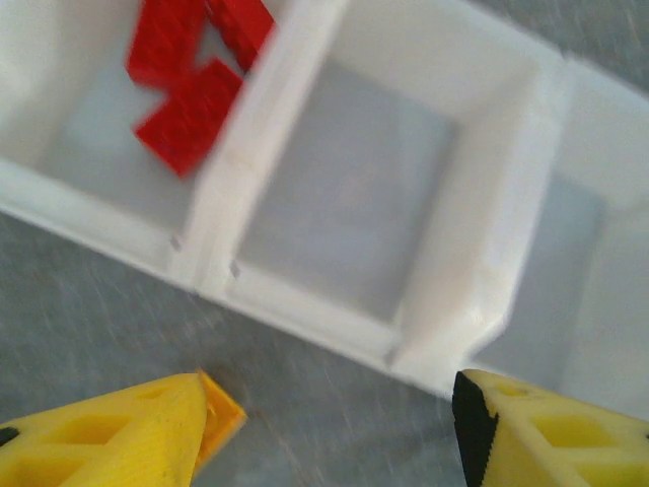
<question>Work out how far the orange lego seen at (220,414) is from the camera's viewpoint. Answer in inches. A rough figure will do. Say it as you would aloud.</question>
<answer>eight inches</answer>
<question>Work out how far pixel (596,410) is from the camera's viewpoint. Answer in inches. A rough figure will do. Say it as you would aloud.</question>
<answer>three inches</answer>
<question>Work out how far the containers seen at (304,304) is from the camera's viewpoint. Answer in inches. A rough figure will do. Say it as you would aloud.</question>
<answer>eight inches</answer>
<question>Work out how far pixel (219,212) is from the camera's viewpoint. Answer in inches. A rough figure will do. Say it as you would aloud.</question>
<answer>six inches</answer>
<question>Work out how far pixel (389,330) is from the camera's viewpoint. Answer in inches. A rough figure will do. Say it as you would aloud.</question>
<answer>eight inches</answer>
<question>Work out how far pixel (543,347) is from the camera's viewpoint. Answer in inches. A rough figure will do. Say it as you would aloud.</question>
<answer>ten inches</answer>
